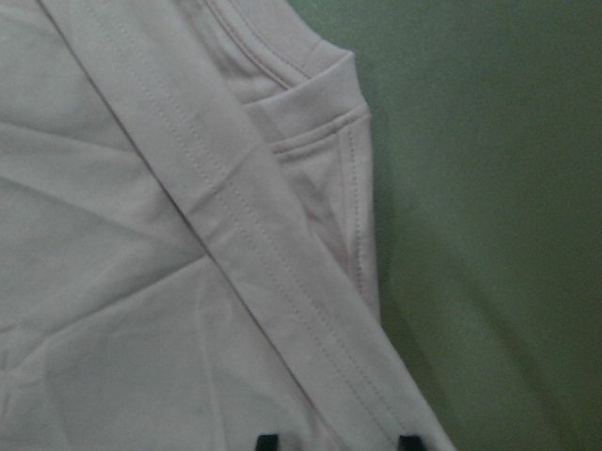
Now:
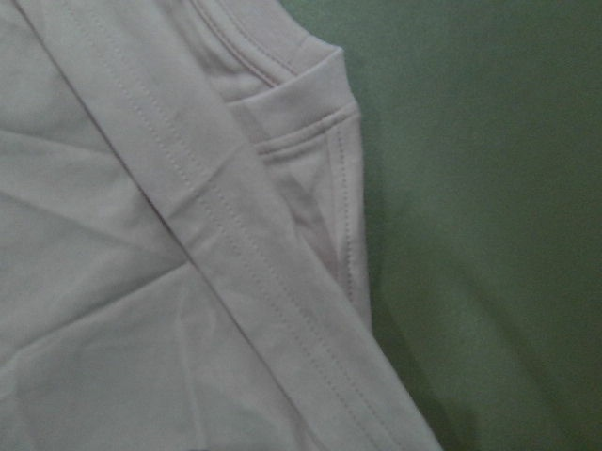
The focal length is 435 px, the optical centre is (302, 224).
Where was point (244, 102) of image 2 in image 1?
[259, 104]
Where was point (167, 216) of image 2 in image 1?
[187, 212]
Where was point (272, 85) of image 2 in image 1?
[286, 88]
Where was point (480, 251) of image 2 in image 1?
[484, 246]
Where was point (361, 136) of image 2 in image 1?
[371, 136]
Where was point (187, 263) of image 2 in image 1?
[205, 256]
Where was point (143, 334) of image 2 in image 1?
[164, 323]
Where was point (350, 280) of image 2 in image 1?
[359, 273]
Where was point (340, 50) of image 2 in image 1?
[350, 54]
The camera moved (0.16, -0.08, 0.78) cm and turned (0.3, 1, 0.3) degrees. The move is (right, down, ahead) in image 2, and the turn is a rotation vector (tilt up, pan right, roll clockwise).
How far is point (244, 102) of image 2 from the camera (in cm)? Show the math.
In image 1: (259, 104)
Lens distortion: small
With the camera's turn undone = (259, 104) rotated by (-0.3, -1, -0.3) degrees = (251, 106)
Shift in x = 251 − 244 = 7 px, too small to triangulate
Estimated depth ≈ 14.7 cm
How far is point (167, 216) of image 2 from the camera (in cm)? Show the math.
In image 1: (187, 212)
Lens distortion: small
With the camera's turn undone = (187, 212) rotated by (-0.3, -1, -0.3) degrees = (179, 215)
Shift in x = 179 − 167 = 12 px
Pixels from centre = 179 − 302 = -123 px
Depth = (focal length × move right − pixels from centre × move ahead) / shift = (435 × 0.16 − (-123) × 0.78) / 12 = (69.6 − (-95.94)) / 12 = 165.54 / 12 = 13.8 cm
